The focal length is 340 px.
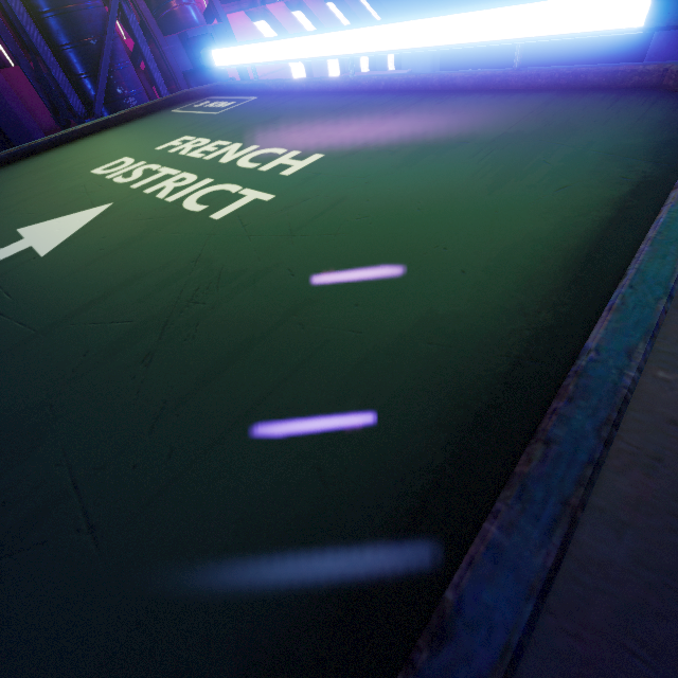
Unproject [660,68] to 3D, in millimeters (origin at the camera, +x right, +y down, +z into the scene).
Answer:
(2519, -2121, 2656)

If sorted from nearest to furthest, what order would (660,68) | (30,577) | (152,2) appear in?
(30,577), (660,68), (152,2)

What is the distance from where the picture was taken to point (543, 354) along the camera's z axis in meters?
1.16

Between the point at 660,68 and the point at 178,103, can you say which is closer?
the point at 660,68

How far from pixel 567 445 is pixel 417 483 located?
380 millimetres

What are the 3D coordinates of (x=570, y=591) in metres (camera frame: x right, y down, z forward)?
(0.84, 0.91, 1.23)

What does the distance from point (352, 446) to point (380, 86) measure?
4754 mm

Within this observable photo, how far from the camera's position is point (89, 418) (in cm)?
131

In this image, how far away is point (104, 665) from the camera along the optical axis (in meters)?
0.78

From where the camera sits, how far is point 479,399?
108 centimetres

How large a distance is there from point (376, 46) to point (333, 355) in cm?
438

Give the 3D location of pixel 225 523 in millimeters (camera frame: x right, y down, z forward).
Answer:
(-320, 519, 953)

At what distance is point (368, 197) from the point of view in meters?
2.23

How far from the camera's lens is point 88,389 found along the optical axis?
142cm

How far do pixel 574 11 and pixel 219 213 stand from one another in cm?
329

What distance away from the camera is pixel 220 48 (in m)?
5.70

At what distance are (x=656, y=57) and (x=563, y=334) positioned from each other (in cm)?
2203

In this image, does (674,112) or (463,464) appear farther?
(674,112)

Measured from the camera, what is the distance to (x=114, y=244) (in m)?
2.40

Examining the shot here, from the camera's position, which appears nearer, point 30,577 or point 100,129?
point 30,577

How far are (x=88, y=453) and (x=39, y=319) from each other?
1146 mm

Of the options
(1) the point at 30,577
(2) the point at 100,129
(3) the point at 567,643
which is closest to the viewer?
(1) the point at 30,577

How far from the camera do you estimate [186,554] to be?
0.91 metres
